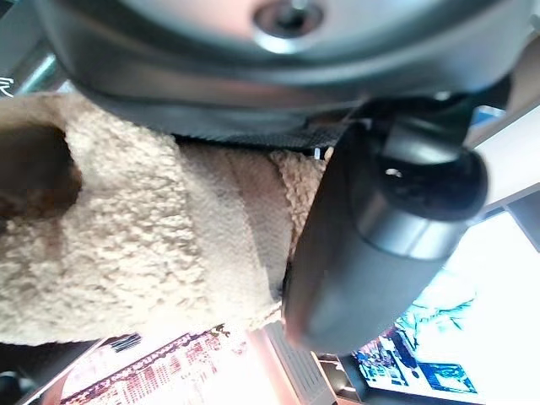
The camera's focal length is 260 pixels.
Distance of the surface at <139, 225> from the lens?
It's 2.5 inches away.
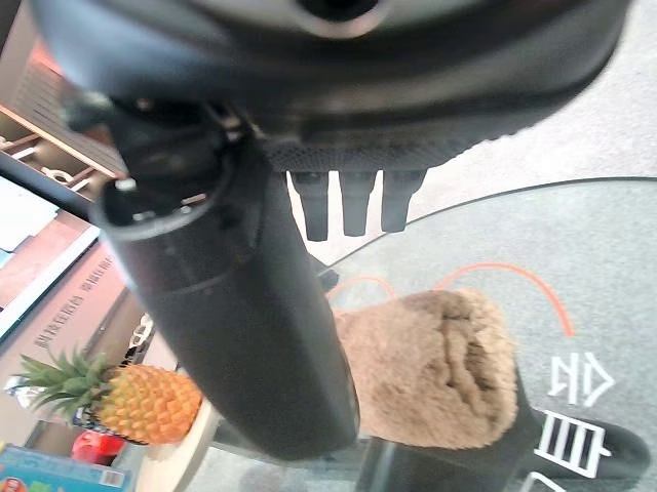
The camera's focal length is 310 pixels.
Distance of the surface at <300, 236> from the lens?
It's 2.7 inches away.
